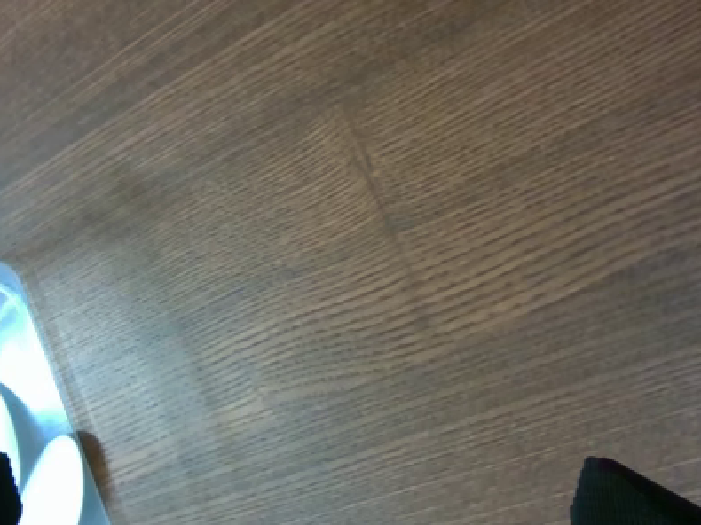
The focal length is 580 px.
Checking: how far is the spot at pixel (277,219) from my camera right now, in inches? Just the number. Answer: 9.1
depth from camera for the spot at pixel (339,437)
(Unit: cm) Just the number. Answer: 22.5
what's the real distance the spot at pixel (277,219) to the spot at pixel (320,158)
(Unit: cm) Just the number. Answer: 2.9
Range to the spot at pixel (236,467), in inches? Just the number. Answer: 9.2
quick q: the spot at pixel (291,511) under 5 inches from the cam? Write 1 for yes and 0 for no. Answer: 0
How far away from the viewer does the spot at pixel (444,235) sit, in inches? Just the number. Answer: 8.5
